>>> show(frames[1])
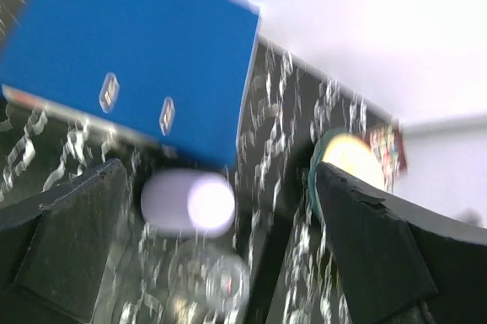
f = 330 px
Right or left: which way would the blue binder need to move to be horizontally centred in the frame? right
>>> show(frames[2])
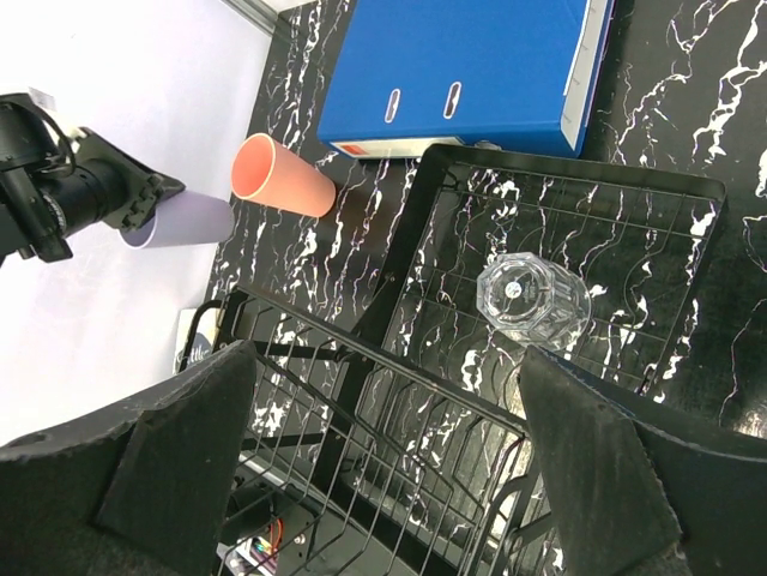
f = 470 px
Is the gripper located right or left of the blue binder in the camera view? left
